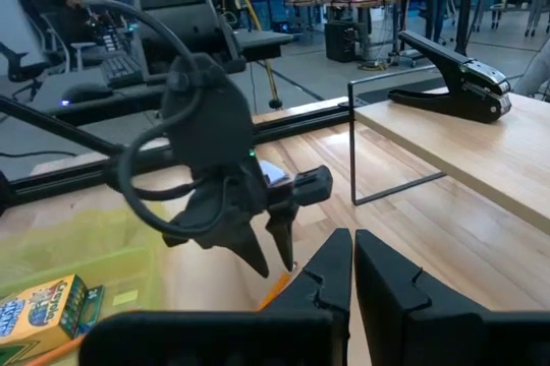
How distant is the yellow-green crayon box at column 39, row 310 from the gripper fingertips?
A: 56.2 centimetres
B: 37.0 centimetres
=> B
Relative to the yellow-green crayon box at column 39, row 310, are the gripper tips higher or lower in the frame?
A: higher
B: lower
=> A
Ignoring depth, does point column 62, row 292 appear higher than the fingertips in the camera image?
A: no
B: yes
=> A
